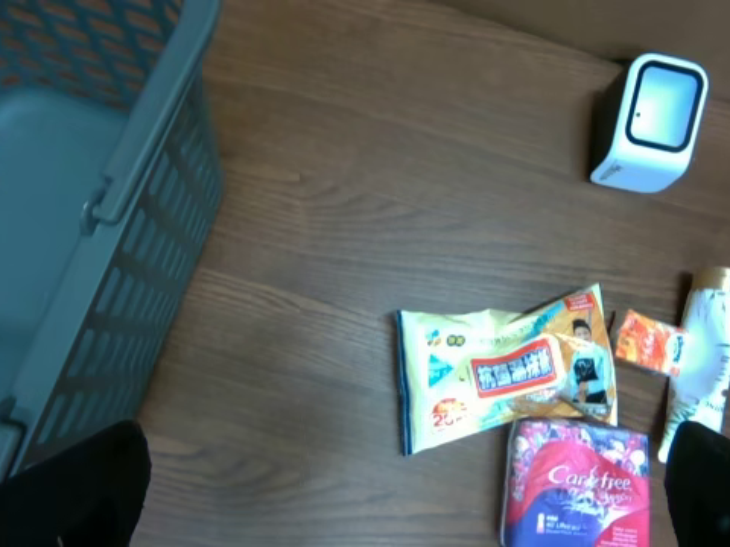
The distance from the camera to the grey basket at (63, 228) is 19 in.
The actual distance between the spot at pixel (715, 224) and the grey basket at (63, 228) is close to 27 in.
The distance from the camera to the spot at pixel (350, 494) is 19 in.
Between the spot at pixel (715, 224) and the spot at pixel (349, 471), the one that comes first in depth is the spot at pixel (349, 471).
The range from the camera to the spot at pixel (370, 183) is 21 in.
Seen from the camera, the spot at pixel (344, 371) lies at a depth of 19 in.
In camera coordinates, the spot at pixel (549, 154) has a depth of 22 in.
